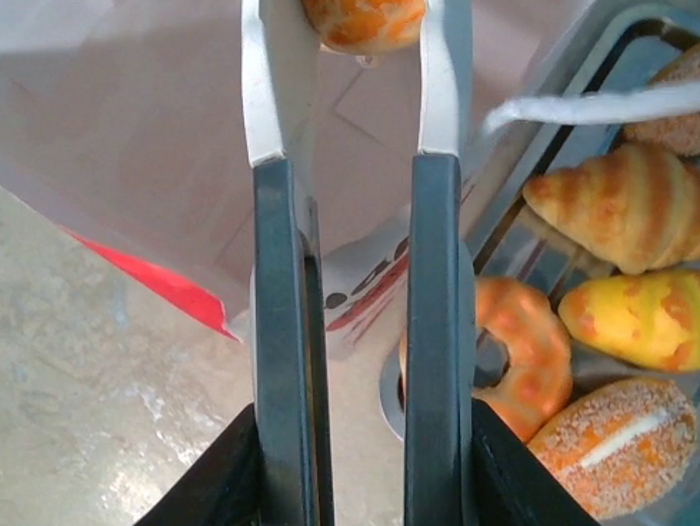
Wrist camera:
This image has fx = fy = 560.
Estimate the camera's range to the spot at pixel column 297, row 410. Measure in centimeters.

about 8.4cm

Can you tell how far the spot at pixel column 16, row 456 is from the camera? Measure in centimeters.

about 37.2cm

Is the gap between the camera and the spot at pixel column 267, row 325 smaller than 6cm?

no

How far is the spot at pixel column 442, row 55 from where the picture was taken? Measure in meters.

about 0.096m

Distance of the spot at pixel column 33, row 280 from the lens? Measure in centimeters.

about 39.1cm

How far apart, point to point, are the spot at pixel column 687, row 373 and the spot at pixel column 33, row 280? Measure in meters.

about 0.439m

